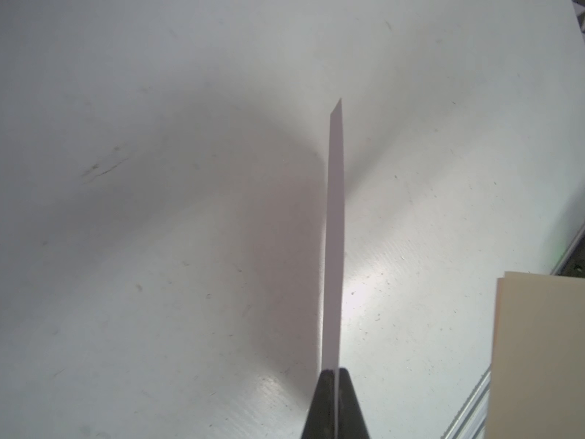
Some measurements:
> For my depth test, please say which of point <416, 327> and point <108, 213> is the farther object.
Point <416, 327> lies farther out.
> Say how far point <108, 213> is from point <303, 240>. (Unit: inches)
I'd say 5.8 inches.
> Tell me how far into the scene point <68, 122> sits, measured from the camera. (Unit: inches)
Point <68, 122> sits about 6.9 inches away.
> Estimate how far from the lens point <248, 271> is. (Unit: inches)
It's roughly 8.2 inches from the lens.
